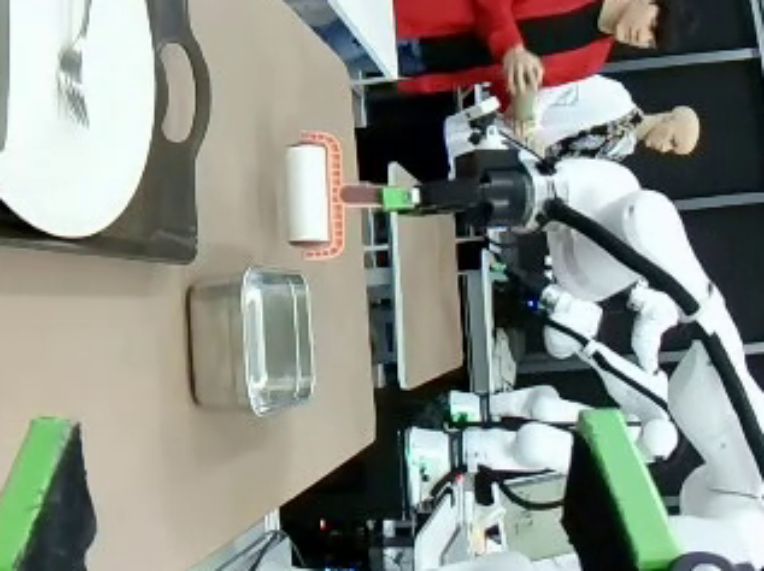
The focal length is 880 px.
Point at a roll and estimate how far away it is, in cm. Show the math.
Position in the image: (307, 160)
Edges: (308, 143), (308, 242)
Apparent size = 242 − 143 = 99 px
True size ≈ 10.1 cm
Distance = focal length × true size / apparent size = 880 × 10.1 / 99 = 89.8 cm
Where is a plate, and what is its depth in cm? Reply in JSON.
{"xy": [66, 177], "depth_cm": 52.5}
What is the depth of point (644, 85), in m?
4.333
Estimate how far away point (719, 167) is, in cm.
417.1
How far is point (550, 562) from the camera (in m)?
1.050
